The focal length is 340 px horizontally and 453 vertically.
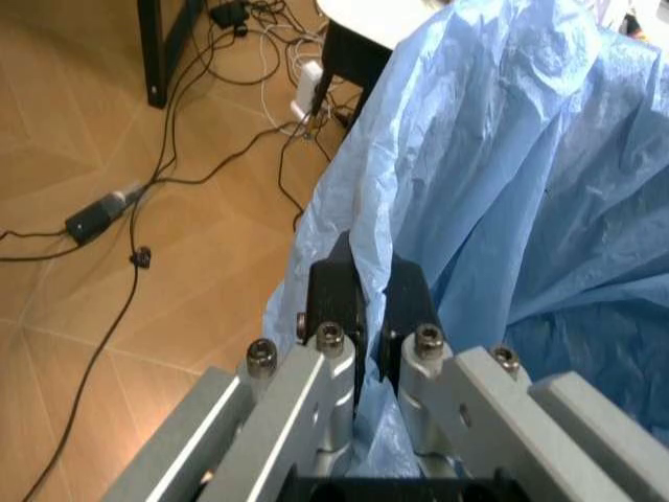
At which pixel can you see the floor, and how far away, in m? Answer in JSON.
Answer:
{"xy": [84, 146], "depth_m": 1.017}

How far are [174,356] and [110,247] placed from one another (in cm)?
29.9

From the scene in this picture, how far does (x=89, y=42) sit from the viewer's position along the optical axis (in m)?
1.197

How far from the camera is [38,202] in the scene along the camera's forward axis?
905 millimetres

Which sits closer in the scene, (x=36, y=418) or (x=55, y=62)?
(x=36, y=418)

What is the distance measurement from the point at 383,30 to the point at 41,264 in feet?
3.163

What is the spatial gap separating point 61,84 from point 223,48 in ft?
1.875

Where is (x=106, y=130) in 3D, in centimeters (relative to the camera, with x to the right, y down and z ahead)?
(-72.4, -28.7, 106.4)

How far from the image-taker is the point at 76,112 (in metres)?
1.058

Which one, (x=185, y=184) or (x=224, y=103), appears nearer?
(x=185, y=184)

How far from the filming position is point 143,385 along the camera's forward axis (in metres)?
0.799

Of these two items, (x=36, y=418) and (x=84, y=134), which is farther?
(x=84, y=134)

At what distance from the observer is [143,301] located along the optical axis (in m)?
0.880

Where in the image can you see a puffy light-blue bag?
(522, 157)

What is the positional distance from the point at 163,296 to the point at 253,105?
673 millimetres

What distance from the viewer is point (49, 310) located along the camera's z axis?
804 mm

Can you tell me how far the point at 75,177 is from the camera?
968 millimetres

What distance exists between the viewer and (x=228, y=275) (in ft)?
3.222

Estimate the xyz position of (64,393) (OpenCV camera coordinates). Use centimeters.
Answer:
(-60.3, 23.9, 74.6)
